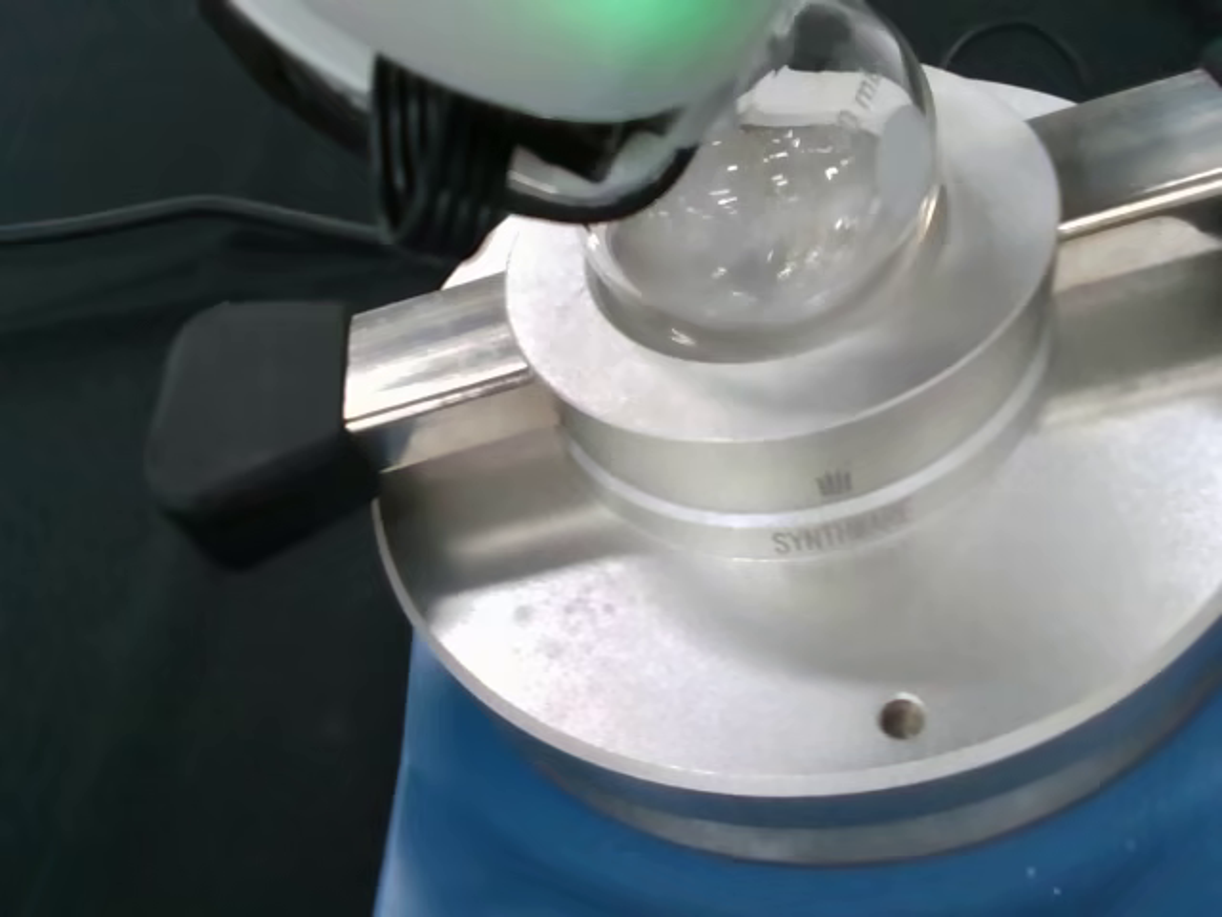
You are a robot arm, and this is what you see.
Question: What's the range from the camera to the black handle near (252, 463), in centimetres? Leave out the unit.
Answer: 16.7

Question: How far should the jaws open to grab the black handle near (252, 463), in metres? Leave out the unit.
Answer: 0.029

